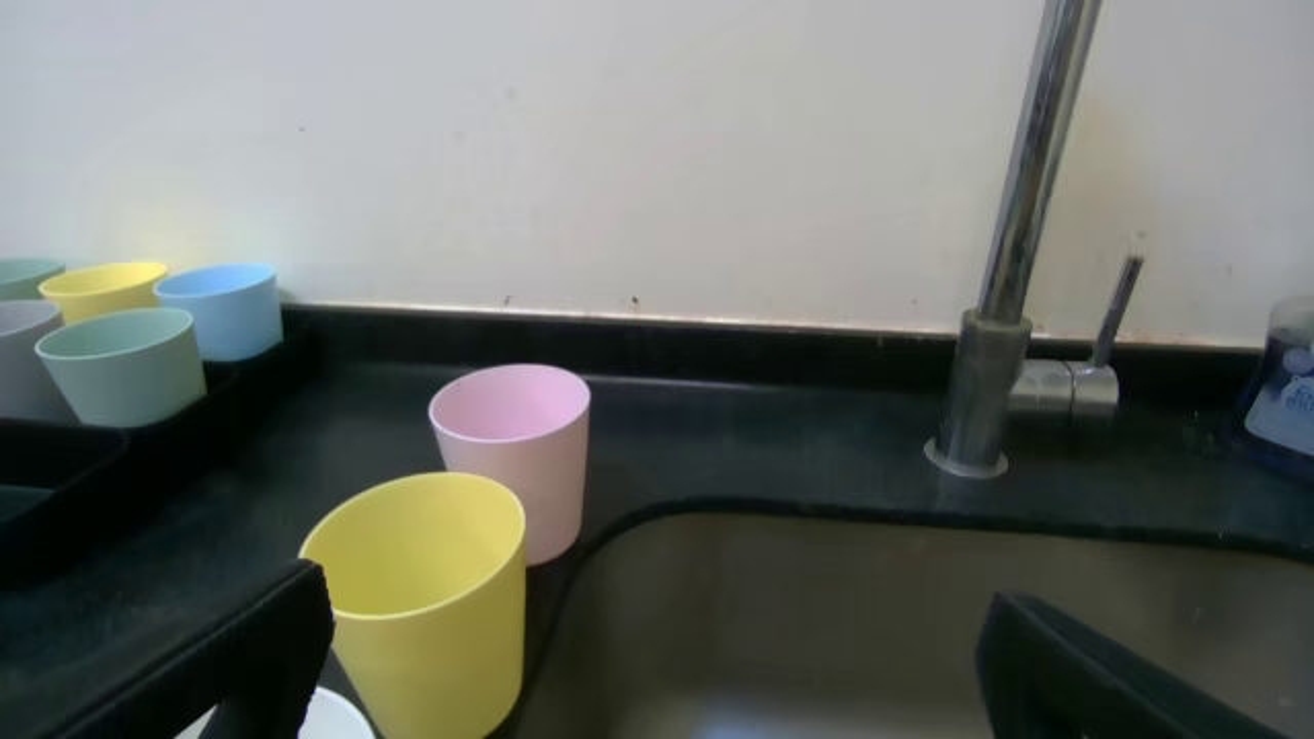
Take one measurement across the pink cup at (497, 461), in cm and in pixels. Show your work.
Real size ~ 6.5 cm
Opposite edges: (445, 458), (584, 467)
Apparent size = sqrt((584 - 445)**2 + (467 - 458)**2) = 139 px
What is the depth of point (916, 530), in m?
0.373
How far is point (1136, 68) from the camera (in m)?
0.406
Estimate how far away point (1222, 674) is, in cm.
32.0
